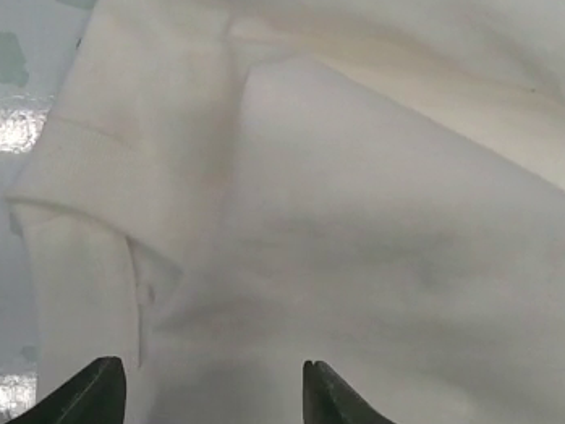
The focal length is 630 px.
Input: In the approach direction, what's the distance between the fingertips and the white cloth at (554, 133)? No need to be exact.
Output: 3 in
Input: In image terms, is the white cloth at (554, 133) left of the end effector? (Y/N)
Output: N
